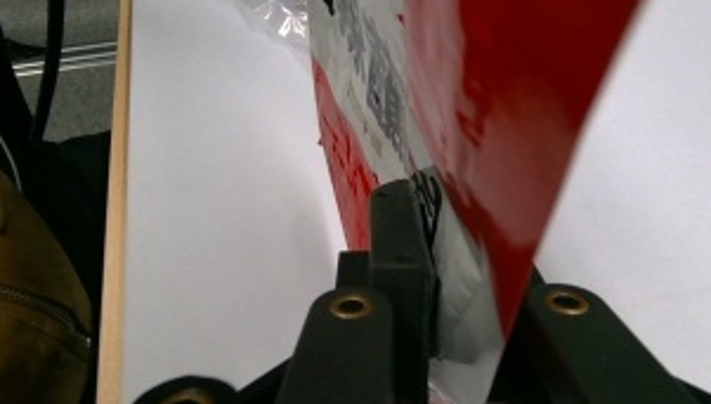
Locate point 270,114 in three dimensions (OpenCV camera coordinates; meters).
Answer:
(-0.048, -0.049, 0.291)

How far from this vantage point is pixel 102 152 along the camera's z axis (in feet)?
1.311

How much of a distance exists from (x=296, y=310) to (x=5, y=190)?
19.3 centimetres

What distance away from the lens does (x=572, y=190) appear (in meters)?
0.257

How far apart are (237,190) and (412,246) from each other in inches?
7.63

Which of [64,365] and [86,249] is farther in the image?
[86,249]

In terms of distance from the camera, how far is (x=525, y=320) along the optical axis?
0.227ft

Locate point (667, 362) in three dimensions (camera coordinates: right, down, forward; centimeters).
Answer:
(12.9, 6.7, 20.7)

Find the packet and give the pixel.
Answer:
[497,46]

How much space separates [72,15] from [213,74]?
134.4 centimetres

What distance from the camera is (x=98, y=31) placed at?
1.354m

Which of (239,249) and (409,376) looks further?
(239,249)

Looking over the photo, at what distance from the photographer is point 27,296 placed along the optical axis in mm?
272

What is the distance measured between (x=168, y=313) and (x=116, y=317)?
0.073 feet

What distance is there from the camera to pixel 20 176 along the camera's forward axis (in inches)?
14.55

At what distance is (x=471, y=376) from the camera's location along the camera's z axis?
7.8 centimetres

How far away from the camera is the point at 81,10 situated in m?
1.401

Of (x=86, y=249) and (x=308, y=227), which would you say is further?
(x=86, y=249)
